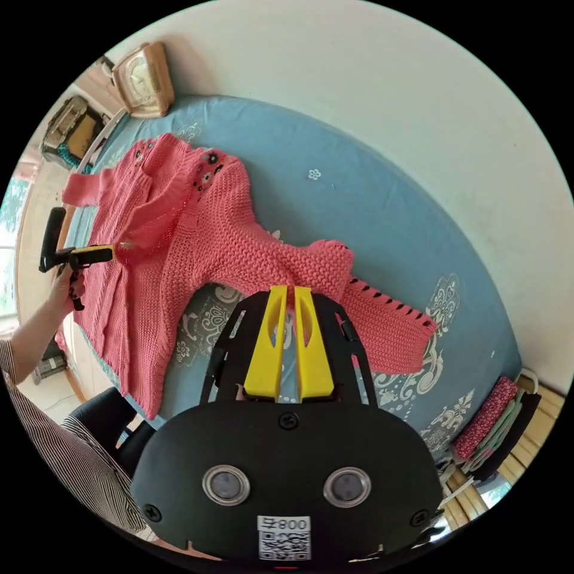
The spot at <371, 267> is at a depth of 7.5 in.
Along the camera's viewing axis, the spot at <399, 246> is 7.4 in out.
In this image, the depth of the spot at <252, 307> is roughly 3.9 in.
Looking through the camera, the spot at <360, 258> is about 7.5 in away.
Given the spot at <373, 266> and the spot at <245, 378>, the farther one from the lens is the spot at <373, 266>.
